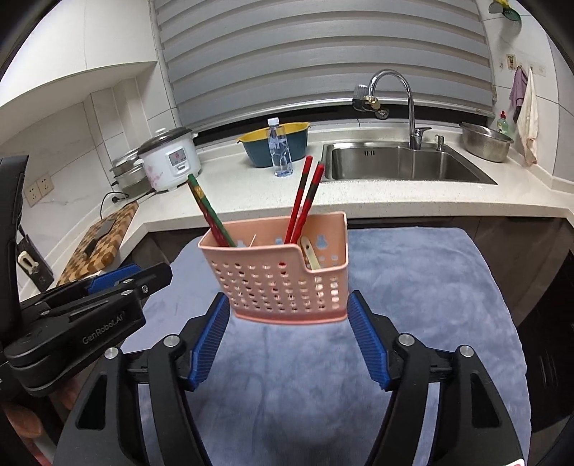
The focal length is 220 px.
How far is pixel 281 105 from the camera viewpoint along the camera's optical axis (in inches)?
34.70

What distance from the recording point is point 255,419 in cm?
20.3

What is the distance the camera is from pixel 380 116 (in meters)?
0.849

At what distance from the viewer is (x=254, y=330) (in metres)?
0.316

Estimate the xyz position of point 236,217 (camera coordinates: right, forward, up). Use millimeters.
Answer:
(-128, 540, 59)

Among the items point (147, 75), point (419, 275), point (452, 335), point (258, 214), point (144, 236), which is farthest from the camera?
point (147, 75)

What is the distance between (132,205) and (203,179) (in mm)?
313

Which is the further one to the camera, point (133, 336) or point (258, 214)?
point (258, 214)

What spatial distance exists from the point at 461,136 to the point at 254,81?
39.40 inches

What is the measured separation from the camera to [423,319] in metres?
0.259

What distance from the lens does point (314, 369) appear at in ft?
0.811

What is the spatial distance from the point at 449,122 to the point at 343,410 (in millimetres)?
1217

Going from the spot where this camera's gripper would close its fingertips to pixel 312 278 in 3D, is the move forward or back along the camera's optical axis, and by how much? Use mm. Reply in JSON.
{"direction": "forward", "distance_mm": 127}

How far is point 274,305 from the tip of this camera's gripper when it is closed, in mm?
178

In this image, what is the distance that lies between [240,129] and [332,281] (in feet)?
3.371

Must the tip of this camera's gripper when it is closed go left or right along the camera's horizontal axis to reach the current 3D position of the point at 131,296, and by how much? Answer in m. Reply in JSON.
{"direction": "left", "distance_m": 0.088}

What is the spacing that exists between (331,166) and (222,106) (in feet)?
2.132

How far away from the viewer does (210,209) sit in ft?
0.978

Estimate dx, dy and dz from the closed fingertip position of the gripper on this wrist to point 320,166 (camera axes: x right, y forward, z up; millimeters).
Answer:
(33, 95, 116)

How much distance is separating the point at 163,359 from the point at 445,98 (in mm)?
1218

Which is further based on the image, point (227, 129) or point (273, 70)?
point (227, 129)

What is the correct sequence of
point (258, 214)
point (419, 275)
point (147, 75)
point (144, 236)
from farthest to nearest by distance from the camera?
point (147, 75), point (144, 236), point (258, 214), point (419, 275)

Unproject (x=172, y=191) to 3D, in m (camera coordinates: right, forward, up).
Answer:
(-0.464, 0.795, 0.202)

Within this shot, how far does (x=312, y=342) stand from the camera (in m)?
0.282

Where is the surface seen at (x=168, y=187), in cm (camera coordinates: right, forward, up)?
(-48.3, 78.4, 21.6)

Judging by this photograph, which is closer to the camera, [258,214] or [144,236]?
[258,214]

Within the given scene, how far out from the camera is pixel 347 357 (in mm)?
250
